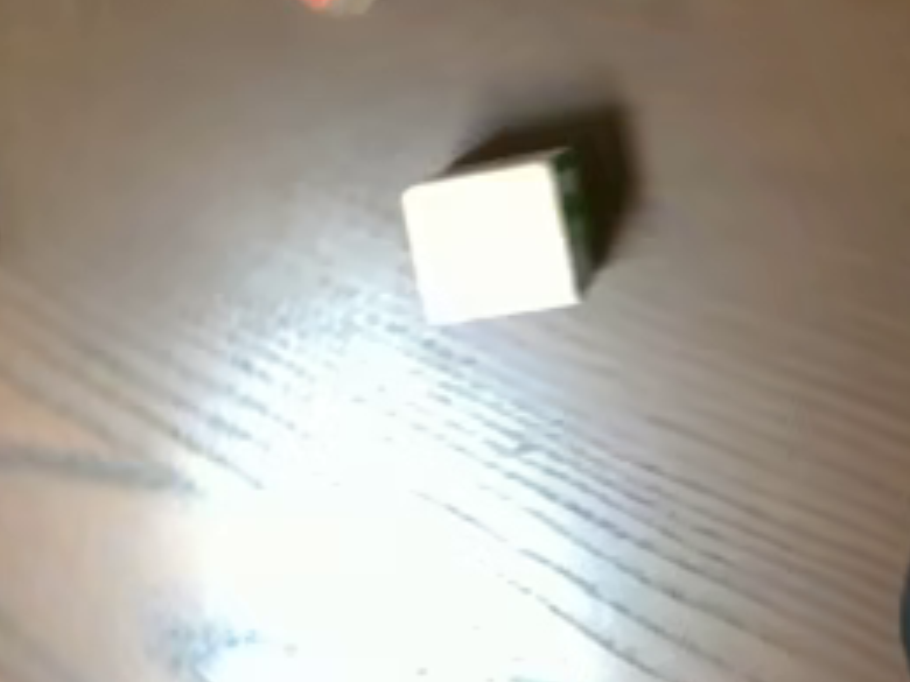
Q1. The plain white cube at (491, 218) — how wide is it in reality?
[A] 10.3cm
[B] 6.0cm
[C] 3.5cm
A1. C

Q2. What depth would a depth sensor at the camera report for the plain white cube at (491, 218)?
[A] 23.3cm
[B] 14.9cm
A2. A

